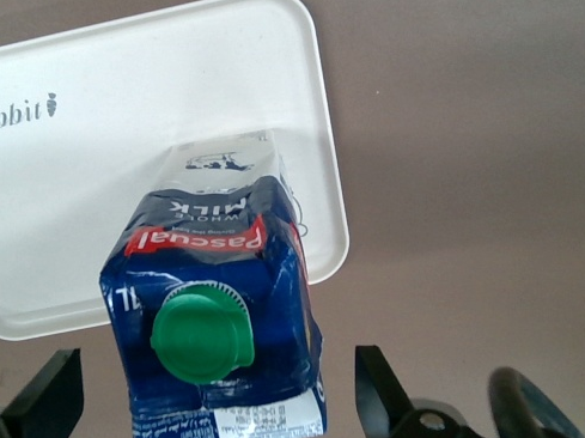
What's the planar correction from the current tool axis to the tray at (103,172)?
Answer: left: 9.4 cm, up: 4.9 cm
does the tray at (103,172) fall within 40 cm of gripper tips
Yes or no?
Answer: yes
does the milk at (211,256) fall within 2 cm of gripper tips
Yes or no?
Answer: no
